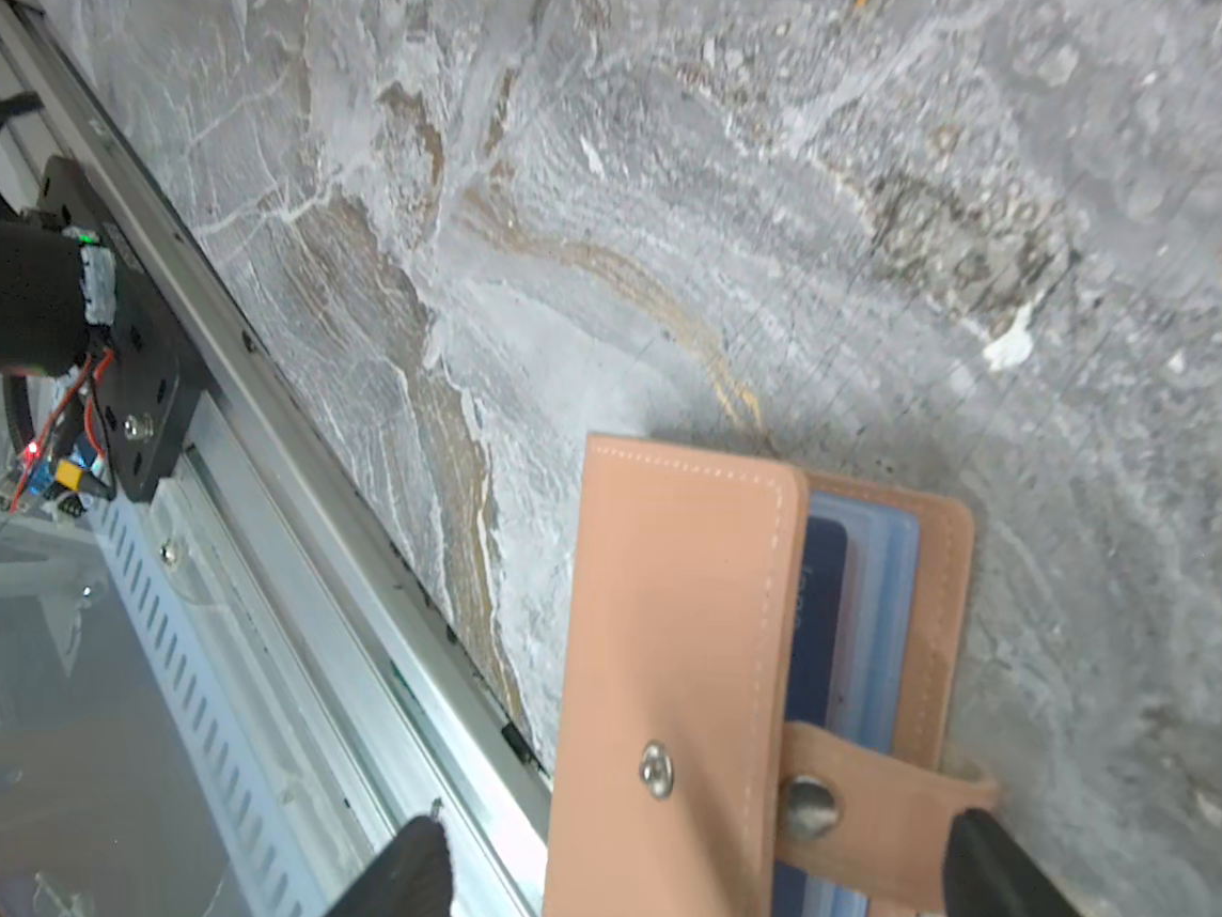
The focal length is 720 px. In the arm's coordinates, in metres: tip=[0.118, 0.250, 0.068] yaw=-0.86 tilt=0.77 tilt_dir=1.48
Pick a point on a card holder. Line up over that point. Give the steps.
Card holder: pixel (672, 615)
Where the gripper would land: (744, 809)
Gap right in the image ≈ -0.015 m
Gap up in the image ≈ 0.025 m
Image right, in the arm's axes = (cos(yaw), sin(yaw)) = (cos(-0.86), sin(-0.86)) = (0.652, -0.758)
Image up, in the arm's axes = (-sin(yaw), cos(yaw)) = (0.758, 0.652)
Move = gap right × image right + gap up × image up = -0.015 × (0.652, -0.758) + 0.025 × (0.758, 0.652) = (0.009, 0.028) m
Target = tip + move = (0.118, 0.250) + (0.009, 0.028) = (0.127, 0.278) m
Distance to move = √(0.009² + 0.028²) = 0.029 m
Lined up before moving (within 0.02 m)? 0.029 ≥ 0.02, so no
